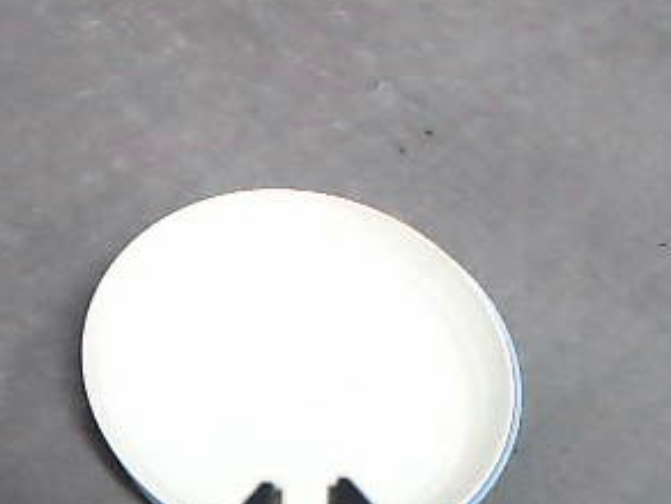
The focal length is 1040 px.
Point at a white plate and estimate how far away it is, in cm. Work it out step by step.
Pixel: (286, 339)
Edge pixels: (91, 309), (511, 445)
Span in pixels = √((511 − 91)² + (445 − 309)²) = 441 px
Actual span ≈ 21.4 cm
Distance from the camera = focal length × actual span / span in pixels = 1040 × 21.4 / 441 = 50.5 cm
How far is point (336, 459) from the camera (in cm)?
48.2
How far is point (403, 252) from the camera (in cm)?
55.4
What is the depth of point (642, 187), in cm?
61.6
